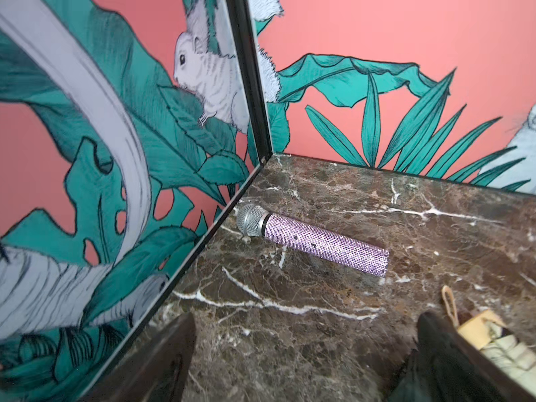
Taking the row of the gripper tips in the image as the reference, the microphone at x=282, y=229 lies above it.
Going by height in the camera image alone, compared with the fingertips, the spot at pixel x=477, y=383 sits lower.
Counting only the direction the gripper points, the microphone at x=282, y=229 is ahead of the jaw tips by 22 cm.
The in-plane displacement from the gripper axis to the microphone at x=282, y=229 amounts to 3 cm left and 11 cm down.
